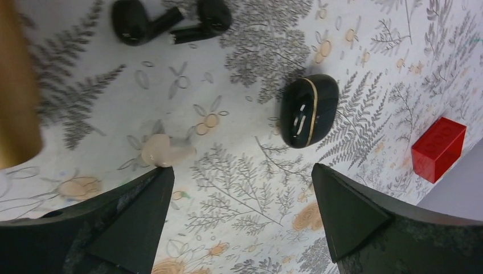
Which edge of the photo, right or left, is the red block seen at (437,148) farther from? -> left
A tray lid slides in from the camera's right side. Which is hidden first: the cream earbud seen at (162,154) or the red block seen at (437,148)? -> the red block
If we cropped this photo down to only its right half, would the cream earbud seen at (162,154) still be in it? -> no
